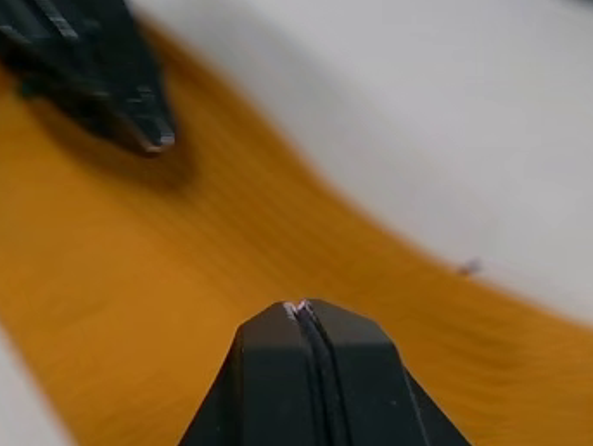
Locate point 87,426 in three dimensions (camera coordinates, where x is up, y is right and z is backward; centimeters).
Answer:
(-3.9, -4.0, -12.6)

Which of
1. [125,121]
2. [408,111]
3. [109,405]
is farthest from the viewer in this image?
[408,111]

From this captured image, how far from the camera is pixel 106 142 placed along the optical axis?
16.6cm

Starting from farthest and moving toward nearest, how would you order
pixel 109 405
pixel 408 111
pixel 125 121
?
pixel 408 111 > pixel 125 121 > pixel 109 405

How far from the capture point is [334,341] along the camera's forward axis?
0.249 feet

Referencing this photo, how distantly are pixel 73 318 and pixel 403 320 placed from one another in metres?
0.07

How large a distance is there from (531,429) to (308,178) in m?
0.08

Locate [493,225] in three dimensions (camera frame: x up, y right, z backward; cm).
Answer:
(-0.1, 4.6, -16.4)

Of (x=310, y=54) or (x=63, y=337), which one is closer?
(x=63, y=337)

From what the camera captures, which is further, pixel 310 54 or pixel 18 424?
pixel 310 54

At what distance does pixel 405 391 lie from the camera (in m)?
0.07

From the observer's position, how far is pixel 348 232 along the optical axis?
0.16m

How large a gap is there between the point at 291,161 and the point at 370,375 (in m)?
0.10

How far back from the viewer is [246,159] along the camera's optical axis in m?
0.17

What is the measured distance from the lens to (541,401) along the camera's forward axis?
0.419ft

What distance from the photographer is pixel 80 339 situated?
0.437ft

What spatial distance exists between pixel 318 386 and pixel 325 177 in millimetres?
104

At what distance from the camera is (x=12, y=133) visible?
0.546 feet

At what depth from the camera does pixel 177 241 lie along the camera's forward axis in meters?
0.15

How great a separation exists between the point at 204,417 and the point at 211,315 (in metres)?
0.07

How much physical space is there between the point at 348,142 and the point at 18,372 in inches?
3.91

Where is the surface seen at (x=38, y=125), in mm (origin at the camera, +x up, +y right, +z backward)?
(25, -66, -168)

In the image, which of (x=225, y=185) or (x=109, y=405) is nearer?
(x=109, y=405)
